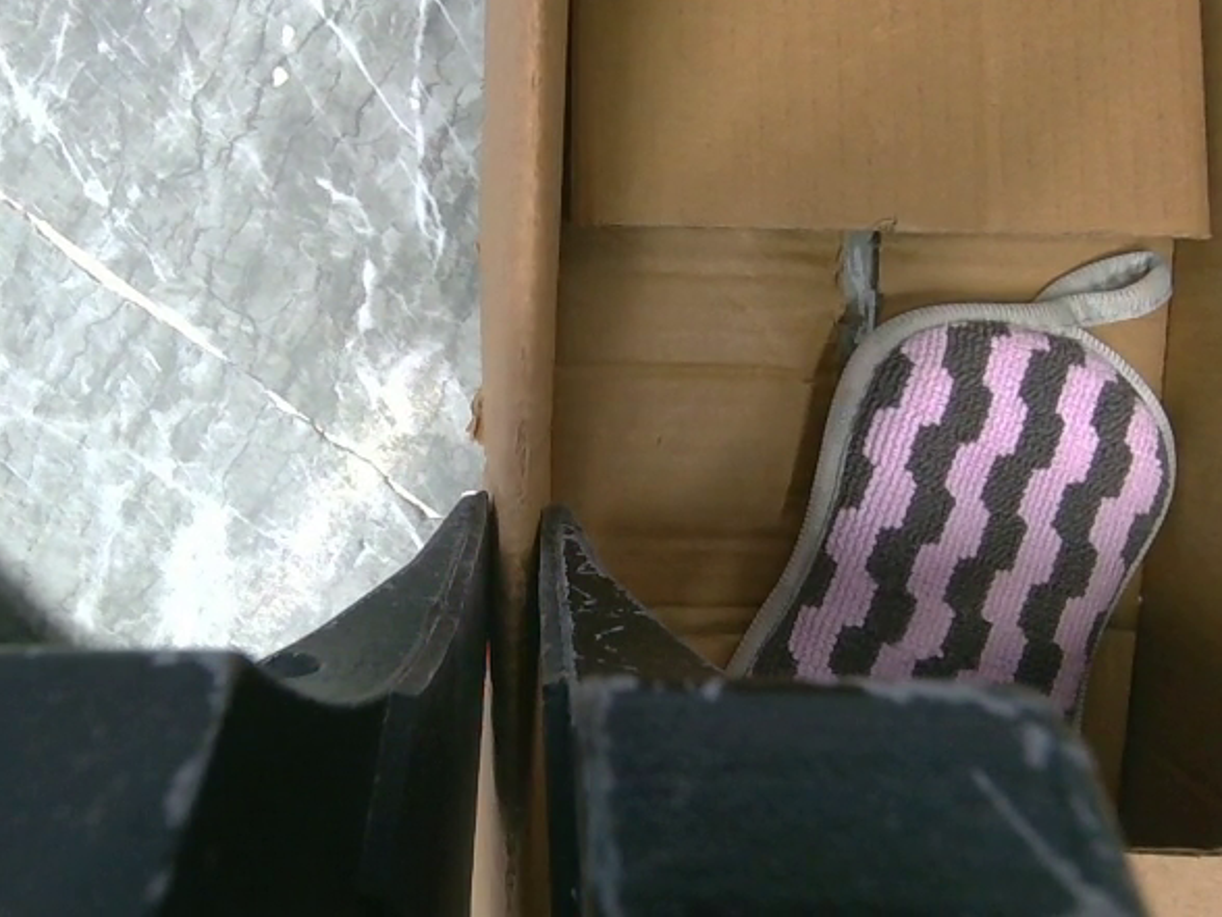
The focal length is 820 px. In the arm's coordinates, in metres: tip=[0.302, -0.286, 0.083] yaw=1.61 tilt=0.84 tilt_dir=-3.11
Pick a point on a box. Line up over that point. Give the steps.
Box: at (726, 96)
Going straight down, the gripper lands at: (533, 479)
Gap right in the image ≈ 0.046 m
Gap up in the image ≈ 0.094 m
Image right, in the arm's axes = (cos(yaw), sin(yaw)) = (cos(1.61), sin(1.61)) = (-0.039, 0.999)
Image up, in the arm's axes = (-sin(yaw), cos(yaw)) = (-0.999, -0.039)
Move = gap right * image right + gap up * image up = 0.046 * (-0.039, 0.999) + 0.094 * (-0.999, -0.039) = (-0.096, 0.042) m
New position = tip + move = (0.302, -0.286) + (-0.096, 0.042) = (0.206, -0.244) m
Distance to move = sqrt((-0.096)^2 + 0.042^2) = 0.105 m
Already lined up (within 0.02 m)? 0.105 >= 0.02, so no
